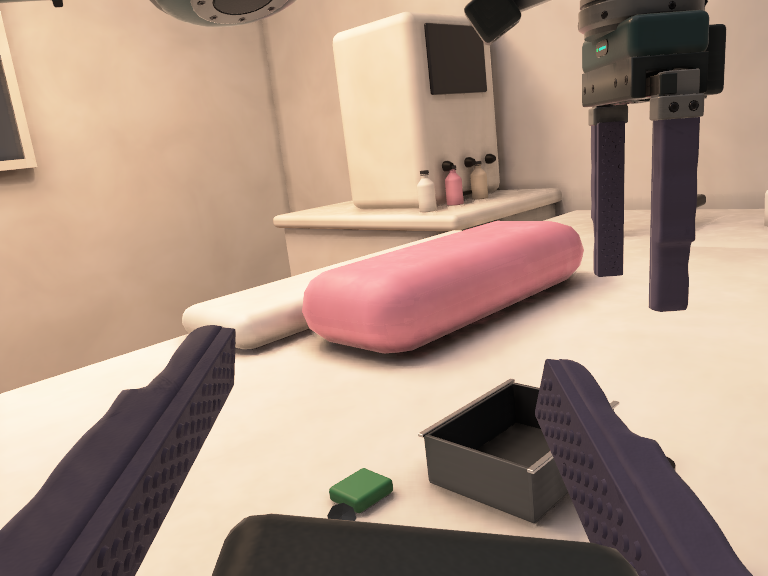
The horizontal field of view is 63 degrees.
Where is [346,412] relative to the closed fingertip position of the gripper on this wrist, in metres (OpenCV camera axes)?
(-0.045, 0.124, 0.574)

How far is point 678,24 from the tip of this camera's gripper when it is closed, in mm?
251

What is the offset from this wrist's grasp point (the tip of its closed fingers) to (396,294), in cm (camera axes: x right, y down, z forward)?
(1.6, -1.3, 69.8)

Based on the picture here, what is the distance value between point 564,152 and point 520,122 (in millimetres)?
208

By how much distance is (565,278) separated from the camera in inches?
46.79

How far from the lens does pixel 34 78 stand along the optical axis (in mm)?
2489

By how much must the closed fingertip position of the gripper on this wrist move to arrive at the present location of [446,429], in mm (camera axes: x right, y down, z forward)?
(56, 107, 408)

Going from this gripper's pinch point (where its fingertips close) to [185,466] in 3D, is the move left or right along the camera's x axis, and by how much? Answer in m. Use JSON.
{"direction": "left", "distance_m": 0.041}

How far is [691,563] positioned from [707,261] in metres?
1.30

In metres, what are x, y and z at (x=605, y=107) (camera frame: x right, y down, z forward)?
(0.140, -0.114, 0.398)

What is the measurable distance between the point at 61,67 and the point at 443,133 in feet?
5.32

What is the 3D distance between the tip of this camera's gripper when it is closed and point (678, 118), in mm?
223

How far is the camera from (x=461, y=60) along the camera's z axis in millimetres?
2105

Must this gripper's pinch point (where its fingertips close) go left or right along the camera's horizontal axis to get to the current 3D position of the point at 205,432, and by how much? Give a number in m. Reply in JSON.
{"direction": "left", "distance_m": 0.041}

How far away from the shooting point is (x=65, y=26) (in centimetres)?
255.3

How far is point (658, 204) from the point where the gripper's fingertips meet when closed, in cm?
21.3

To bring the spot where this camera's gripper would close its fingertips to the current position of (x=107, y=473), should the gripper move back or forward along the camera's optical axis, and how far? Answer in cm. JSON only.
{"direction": "back", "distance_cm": 6.7}

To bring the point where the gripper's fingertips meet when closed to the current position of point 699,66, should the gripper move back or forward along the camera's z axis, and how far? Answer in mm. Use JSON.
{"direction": "forward", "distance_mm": 146}

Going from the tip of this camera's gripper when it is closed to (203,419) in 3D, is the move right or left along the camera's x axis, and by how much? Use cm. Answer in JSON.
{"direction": "left", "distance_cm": 4.1}

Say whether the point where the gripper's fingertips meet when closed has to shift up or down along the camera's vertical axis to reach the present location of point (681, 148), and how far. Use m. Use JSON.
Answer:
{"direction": "up", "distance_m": 0.090}
